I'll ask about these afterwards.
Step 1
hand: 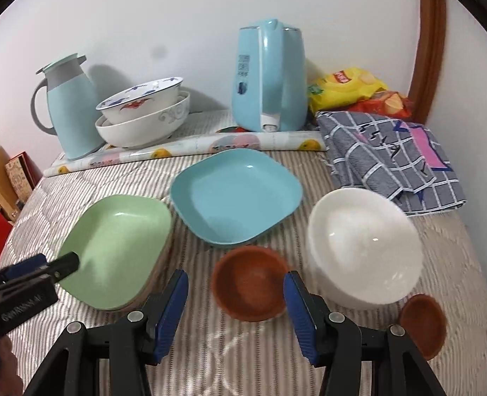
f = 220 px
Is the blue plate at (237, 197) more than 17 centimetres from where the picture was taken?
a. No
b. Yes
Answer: b
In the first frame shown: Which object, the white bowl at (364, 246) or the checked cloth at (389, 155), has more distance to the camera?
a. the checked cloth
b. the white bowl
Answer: a
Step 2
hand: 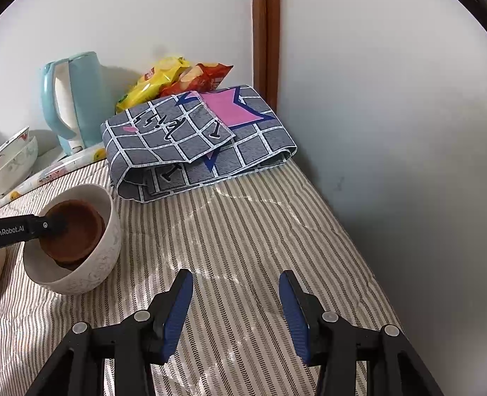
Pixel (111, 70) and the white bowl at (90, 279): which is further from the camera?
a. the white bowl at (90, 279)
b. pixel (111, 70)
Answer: b
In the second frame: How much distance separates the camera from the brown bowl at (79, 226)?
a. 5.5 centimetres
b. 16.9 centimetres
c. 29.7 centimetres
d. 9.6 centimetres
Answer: b
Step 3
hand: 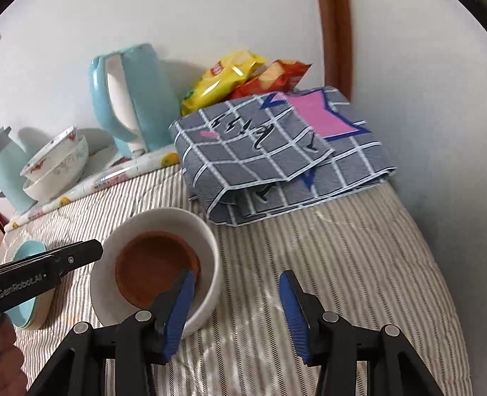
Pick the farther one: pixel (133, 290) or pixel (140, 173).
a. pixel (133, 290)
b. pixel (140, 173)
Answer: b
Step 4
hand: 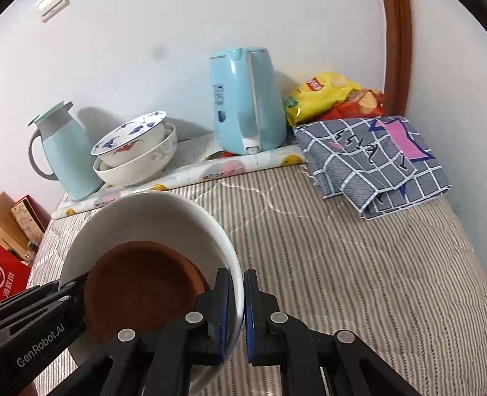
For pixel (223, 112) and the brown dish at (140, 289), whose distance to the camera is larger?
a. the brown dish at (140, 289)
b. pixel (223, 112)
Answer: b
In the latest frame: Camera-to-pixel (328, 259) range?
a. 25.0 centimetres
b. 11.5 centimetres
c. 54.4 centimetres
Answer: a
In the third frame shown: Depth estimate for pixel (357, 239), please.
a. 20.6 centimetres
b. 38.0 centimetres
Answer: a
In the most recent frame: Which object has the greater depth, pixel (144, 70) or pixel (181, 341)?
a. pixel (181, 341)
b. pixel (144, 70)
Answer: b
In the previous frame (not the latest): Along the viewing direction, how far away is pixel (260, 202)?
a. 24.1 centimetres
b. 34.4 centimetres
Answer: a
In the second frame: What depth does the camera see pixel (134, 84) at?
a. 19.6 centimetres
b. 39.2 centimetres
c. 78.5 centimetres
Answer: b
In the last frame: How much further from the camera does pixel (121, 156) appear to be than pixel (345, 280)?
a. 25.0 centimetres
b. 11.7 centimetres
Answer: b
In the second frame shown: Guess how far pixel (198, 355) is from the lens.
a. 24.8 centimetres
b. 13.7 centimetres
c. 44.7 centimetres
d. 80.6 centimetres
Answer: b
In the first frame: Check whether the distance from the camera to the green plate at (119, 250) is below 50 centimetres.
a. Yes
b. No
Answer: a
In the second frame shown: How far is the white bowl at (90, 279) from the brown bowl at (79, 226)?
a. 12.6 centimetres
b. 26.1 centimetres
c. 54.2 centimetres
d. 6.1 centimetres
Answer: d
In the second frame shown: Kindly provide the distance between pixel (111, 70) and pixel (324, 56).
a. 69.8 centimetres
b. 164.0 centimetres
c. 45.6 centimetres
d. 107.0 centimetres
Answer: c
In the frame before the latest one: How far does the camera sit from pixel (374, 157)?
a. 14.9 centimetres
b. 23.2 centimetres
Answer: b
